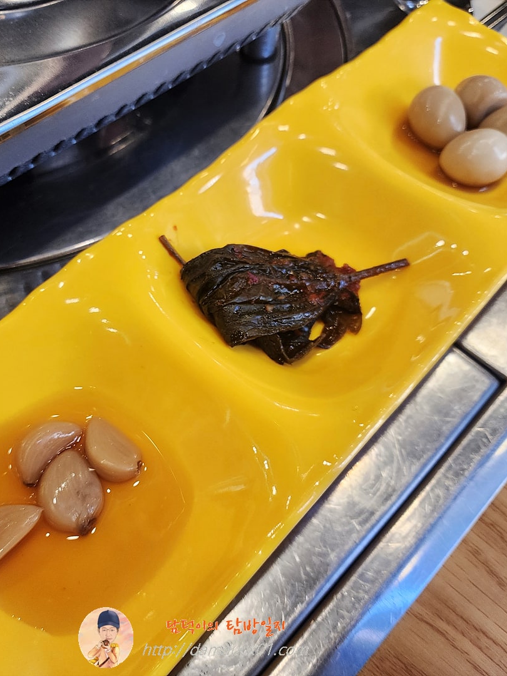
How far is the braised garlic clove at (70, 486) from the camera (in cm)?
19.1
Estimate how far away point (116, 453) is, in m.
0.192
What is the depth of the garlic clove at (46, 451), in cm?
19.9
